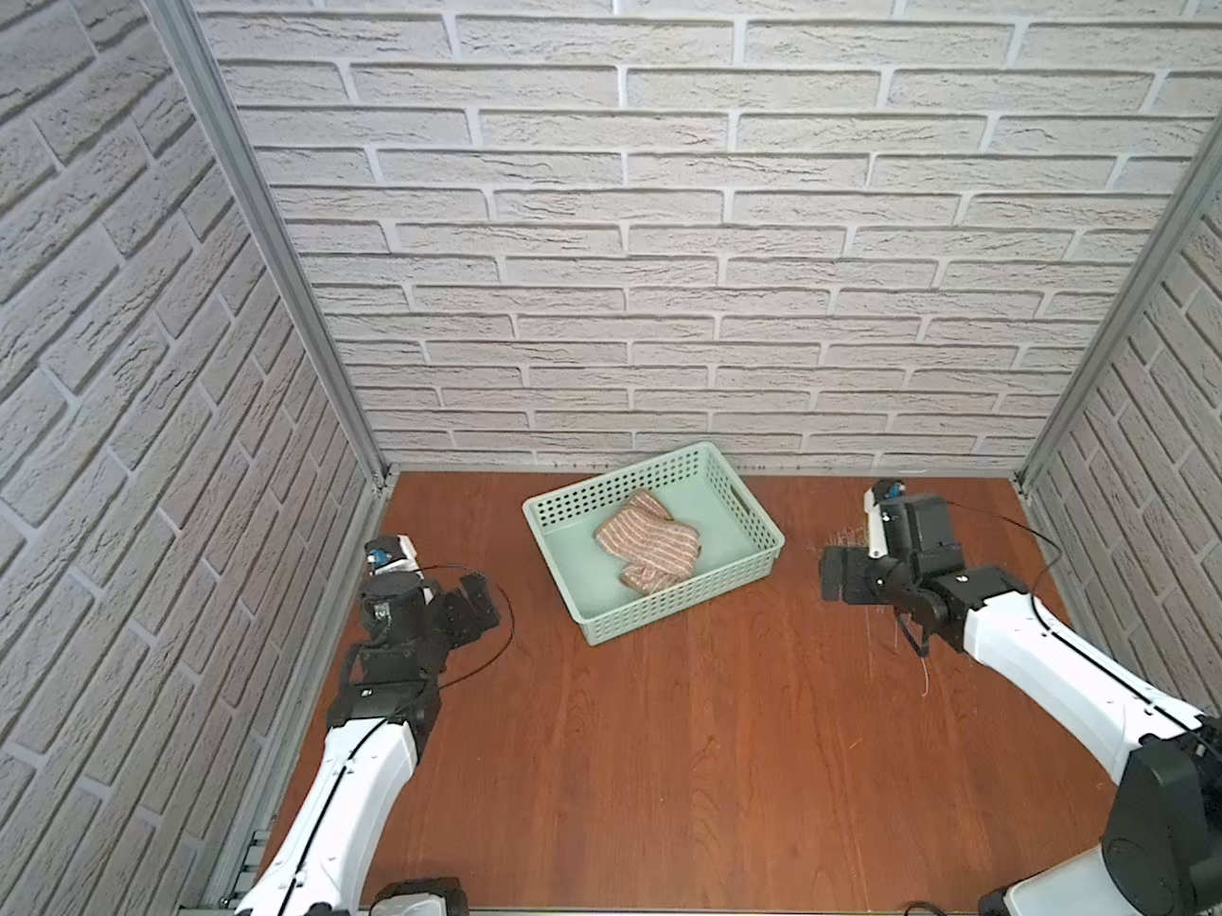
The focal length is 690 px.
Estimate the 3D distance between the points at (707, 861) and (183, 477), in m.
0.75
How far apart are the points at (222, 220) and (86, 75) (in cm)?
21.5
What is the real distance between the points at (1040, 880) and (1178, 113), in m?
0.88
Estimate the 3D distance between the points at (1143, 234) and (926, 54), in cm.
41.0
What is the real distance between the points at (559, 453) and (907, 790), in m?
0.78
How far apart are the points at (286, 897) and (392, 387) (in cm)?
87.6
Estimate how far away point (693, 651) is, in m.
1.00
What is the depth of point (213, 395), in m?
0.82
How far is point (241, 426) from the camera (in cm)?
87.7
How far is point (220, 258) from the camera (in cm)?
83.9
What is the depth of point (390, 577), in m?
0.67
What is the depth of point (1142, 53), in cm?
76.9
